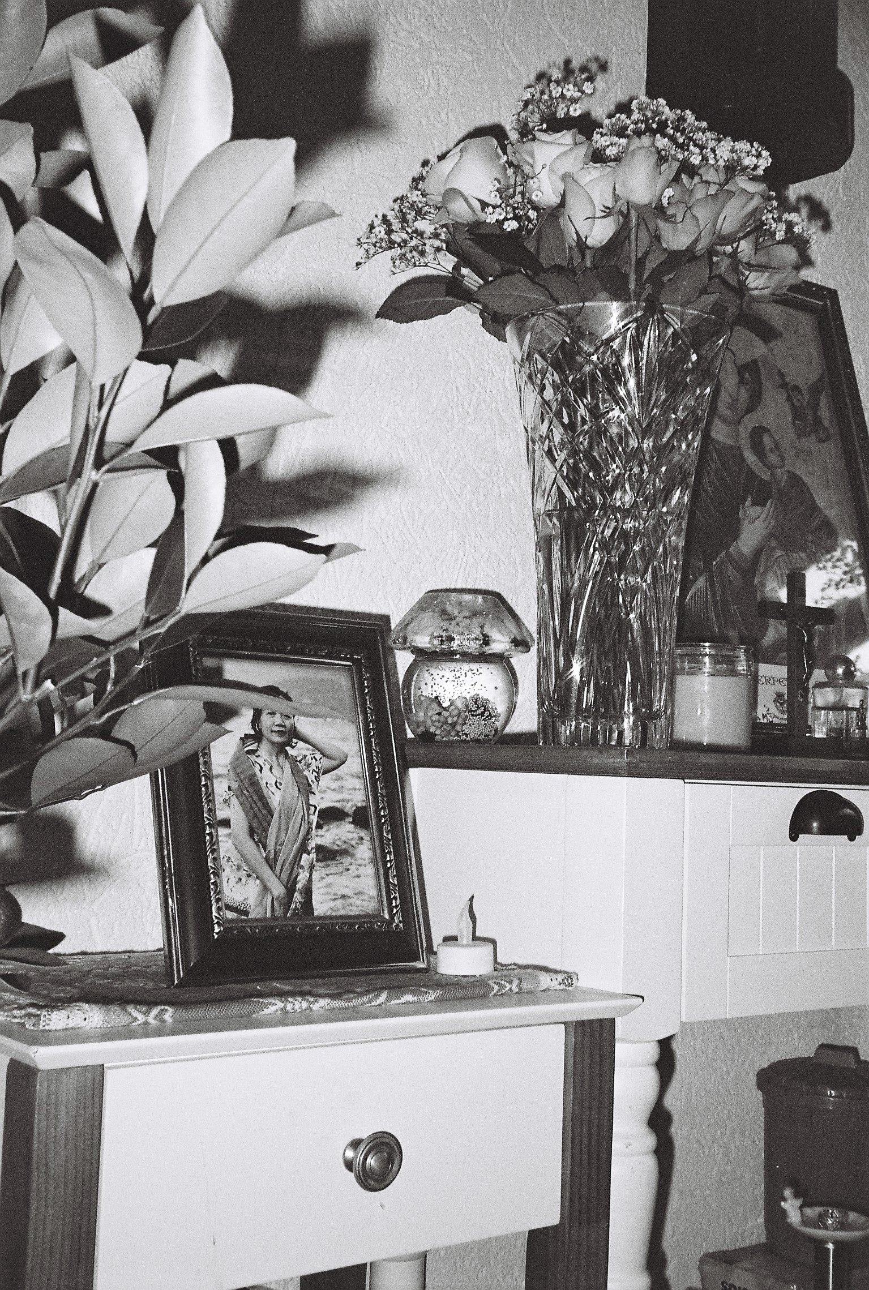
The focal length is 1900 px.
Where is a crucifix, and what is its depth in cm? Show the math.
Position in the image: (798, 648)
Endpoints: (796, 570), (800, 743)
Size in the image = √((800 - 796)² + (743 - 570)²) = 173 px
Physical size ≈ 14.4 cm
Distance = focal length · physical size / size in the image = 1900 · 14.4 / 173 = 158.2 cm
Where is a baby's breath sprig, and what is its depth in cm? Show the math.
Position in the image: (679, 140)
Endpoints: (603, 123), (769, 160)
Size in the image = √((769 - 603)² + (160 - 123)²) = 170 px
Physical size ≈ 12.1 cm
Distance = focal length · physical size / size in the image = 1900 · 12.1 / 170 = 135.2 cm
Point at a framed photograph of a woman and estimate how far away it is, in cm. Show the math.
Position in the image: (289, 804)
Endpoints: (286, 974), (291, 608)
Size in the image = √((291 - 286)² + (974 - 608)²) = 366 px
Physical size ≈ 23.3 cm
Distance = focal length · physical size / size in the image = 1900 · 23.3 / 366 = 121.0 cm
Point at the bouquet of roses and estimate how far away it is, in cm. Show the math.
Position in the image: (587, 213)
Endpoints: (366, 228), (792, 213)
Size in the image = √((792 - 366)² + (228 - 213)²) = 426 px
Physical size ≈ 29.3 cm
Distance = focal length · physical size / size in the image = 1900 · 29.3 / 426 = 130.7 cm
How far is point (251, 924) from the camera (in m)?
1.159
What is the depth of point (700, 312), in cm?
130.1
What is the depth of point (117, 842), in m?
1.297
